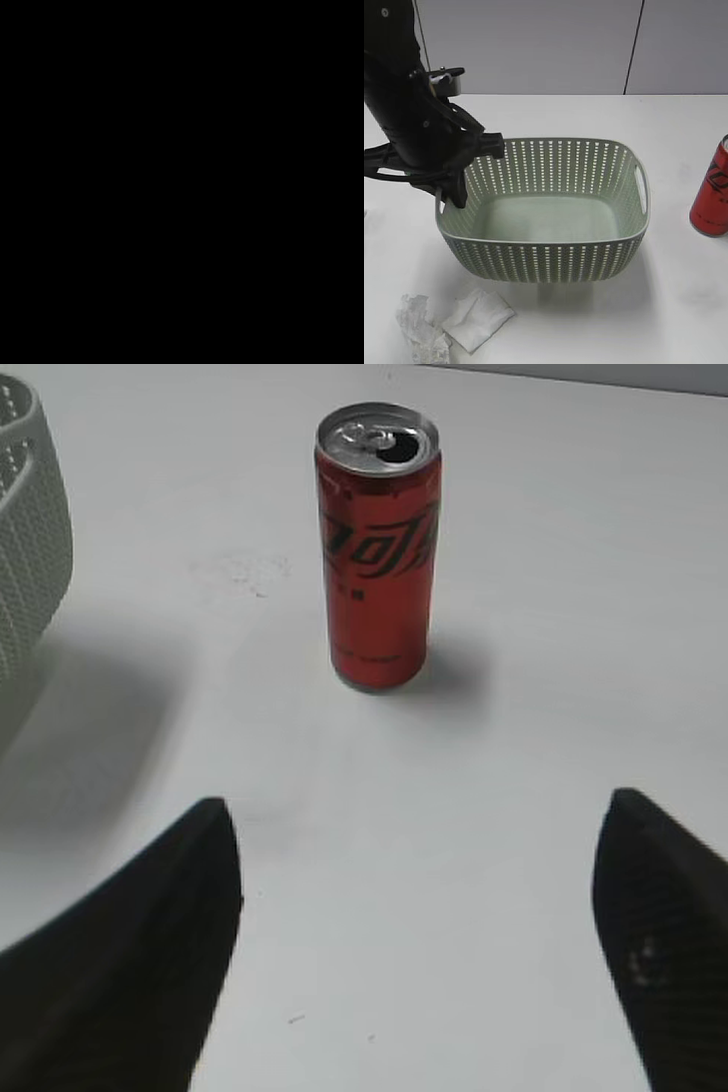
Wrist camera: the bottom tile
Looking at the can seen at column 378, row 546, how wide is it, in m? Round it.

0.05 meters

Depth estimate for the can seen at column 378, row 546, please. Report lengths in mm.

326 millimeters

